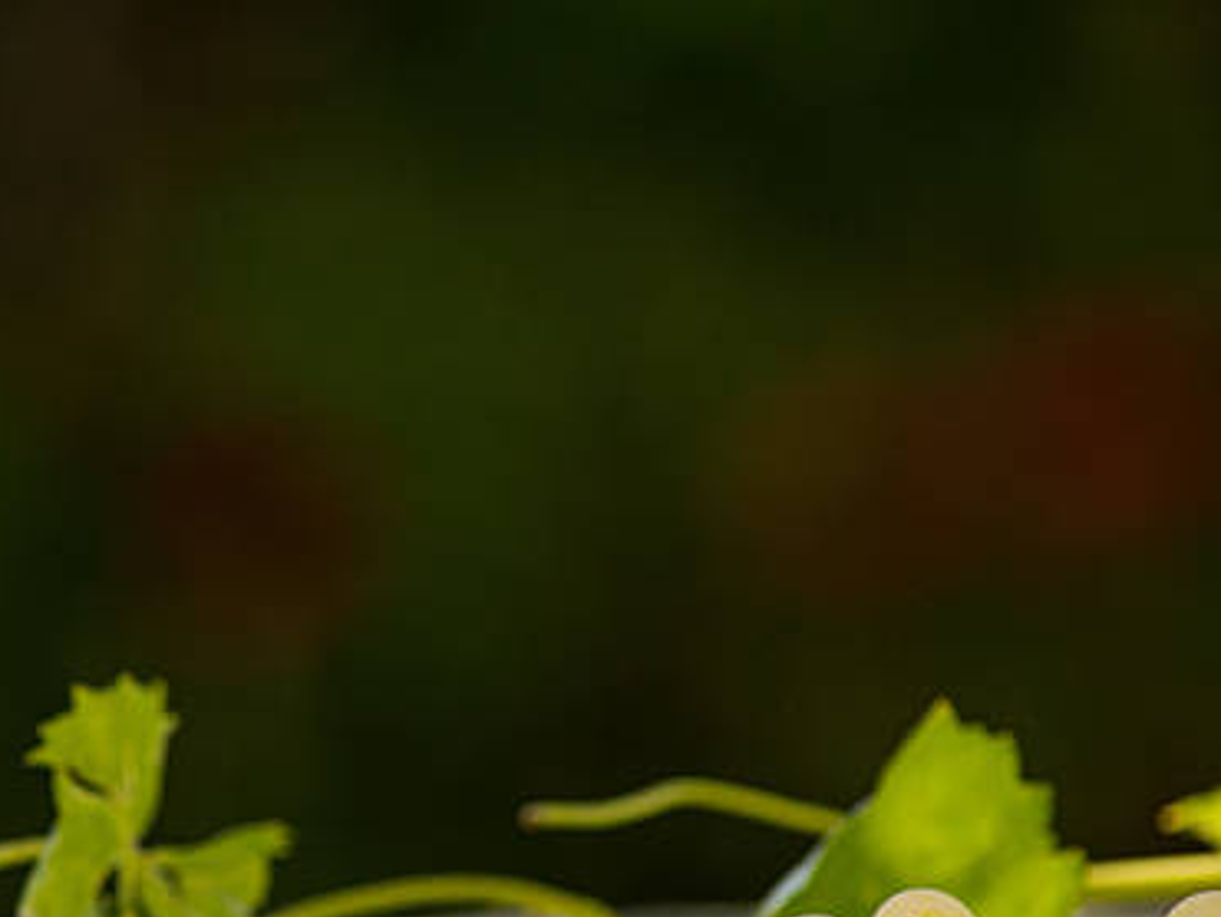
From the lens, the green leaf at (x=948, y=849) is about 50.1 cm away.
